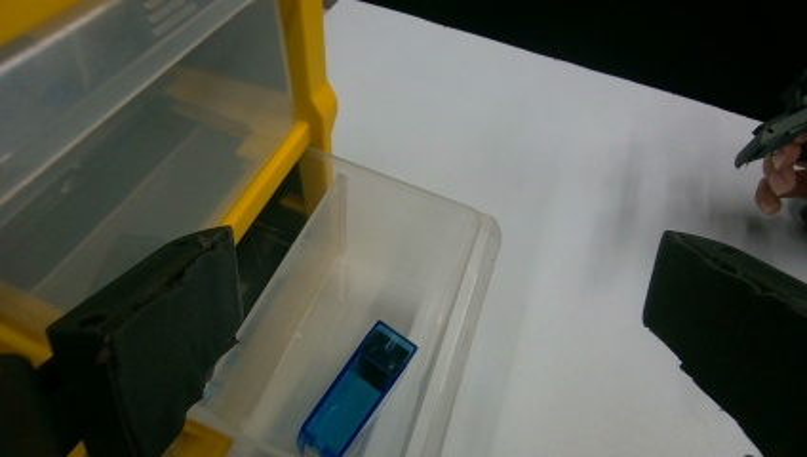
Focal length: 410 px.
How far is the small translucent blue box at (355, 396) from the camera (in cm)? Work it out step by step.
Real size ≈ 2.0 cm
Edges: (333, 381), (373, 409)
Size in pixels = √((373 − 333)² + (409 − 381)²) = 49 px
Depth = focal length × real size ÷ size in pixels = 410 × 2.0 ÷ 49 = 16.7 cm
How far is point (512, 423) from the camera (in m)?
0.232
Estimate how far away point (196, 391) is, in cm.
7.2
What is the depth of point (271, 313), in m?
0.163
